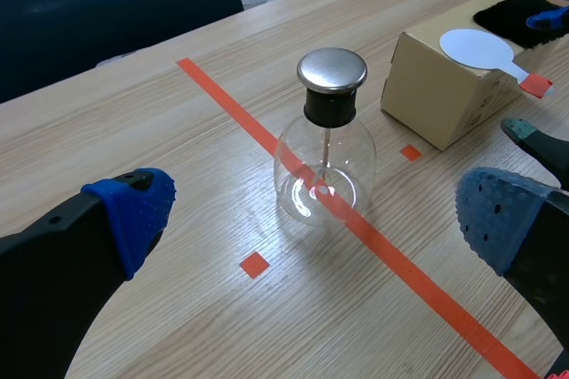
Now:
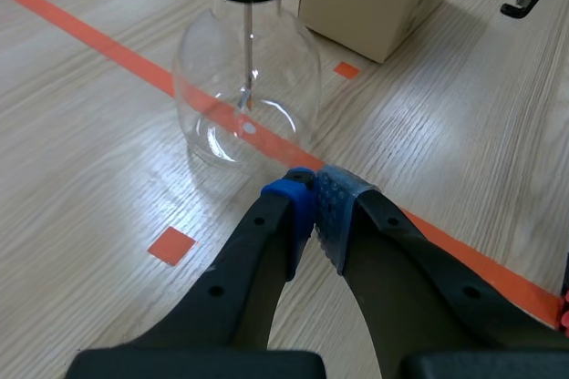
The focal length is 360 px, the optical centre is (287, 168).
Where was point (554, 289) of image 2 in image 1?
[540, 371]
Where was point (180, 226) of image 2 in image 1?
[262, 252]
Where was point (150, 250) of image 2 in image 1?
[240, 265]
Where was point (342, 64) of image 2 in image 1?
[408, 146]
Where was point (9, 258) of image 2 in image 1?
[161, 250]
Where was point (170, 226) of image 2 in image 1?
[256, 251]
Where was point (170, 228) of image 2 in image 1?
[255, 252]
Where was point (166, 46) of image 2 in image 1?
[276, 115]
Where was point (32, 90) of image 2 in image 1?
[186, 139]
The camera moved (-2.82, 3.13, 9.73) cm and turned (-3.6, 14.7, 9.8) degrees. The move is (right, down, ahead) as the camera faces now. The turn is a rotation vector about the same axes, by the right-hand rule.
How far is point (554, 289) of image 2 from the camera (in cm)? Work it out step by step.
Match in image 1: (540, 371)
Lens distortion: small
Without the rotation = (540, 371) rotated by (3.6, -14.7, -9.8) degrees = (439, 287)
Disparity in x = 439 - 554 = -115 px
Pixels from centre = 439 - 287 = 152 px
Depth = (focal length · move right - pixels from centre · move ahead) / disparity = (360 · (-2.82) - 152 · 9.73) / (-115) = (-1015.2 - 1478.96) / (-115) = -2494.16 / (-115) = 21.7 cm
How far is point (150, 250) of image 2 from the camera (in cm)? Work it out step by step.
Match in image 1: (240, 265)
Lens distortion: small
Without the rotation = (240, 265) rotated by (3.6, -14.7, -9.8) degrees = (159, 261)
Disparity in y = 261 - 250 = 11 px
Pixels from centre = 261 - 168 = 93 px
Depth = (focal length · move down - pixels from centre · move ahead) / disparity = (360 · 3.13 - 93 · 9.73) / 11 = (1126.8 - 904.89) / 11 = 221.91 / 11 = 20.2 cm
